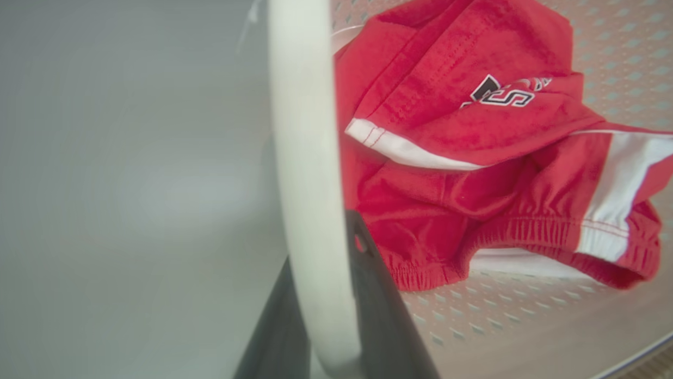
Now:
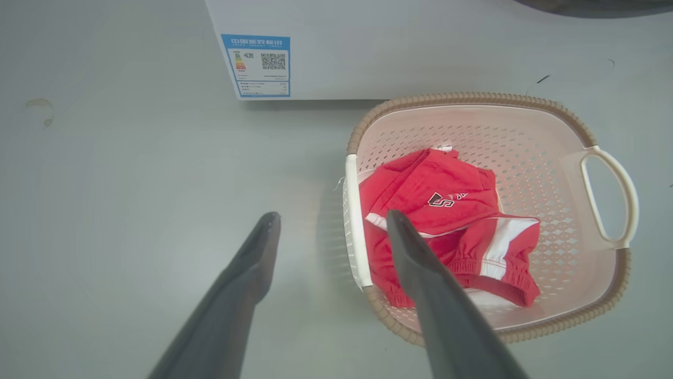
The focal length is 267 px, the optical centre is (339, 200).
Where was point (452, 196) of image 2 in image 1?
[530, 83]
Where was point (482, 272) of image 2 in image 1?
[581, 246]
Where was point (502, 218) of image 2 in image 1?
[621, 132]
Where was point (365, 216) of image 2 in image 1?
[345, 128]
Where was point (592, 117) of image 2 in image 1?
out of view
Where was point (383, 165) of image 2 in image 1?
[381, 15]
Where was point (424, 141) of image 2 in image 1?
out of view
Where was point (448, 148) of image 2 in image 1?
out of view
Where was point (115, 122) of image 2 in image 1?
out of view
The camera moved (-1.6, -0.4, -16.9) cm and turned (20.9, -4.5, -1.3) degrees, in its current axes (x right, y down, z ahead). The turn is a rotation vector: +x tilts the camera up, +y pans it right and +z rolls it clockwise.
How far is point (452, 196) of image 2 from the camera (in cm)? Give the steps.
Same point in image 1: (530, 83)
Lens distortion: small
Without the rotation = (530, 83) rotated by (-20.9, 4.5, 1.3) degrees = (547, 188)
Shift in x = 547 - 452 = 95 px
Pixels from centre = 547 - 339 = 208 px
Depth = (focal length × move right - pixels from centre × move ahead) / shift = (267 × (-1.6) - 208 × (-16.9)) / 95 = (-427.2 - (-3515.2)) / 95 = 3088 / 95 = 32.5 cm
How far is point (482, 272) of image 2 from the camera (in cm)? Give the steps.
Same point in image 1: (581, 246)
Lens distortion: too large to triangulate
Depth ≈ 27.3 cm
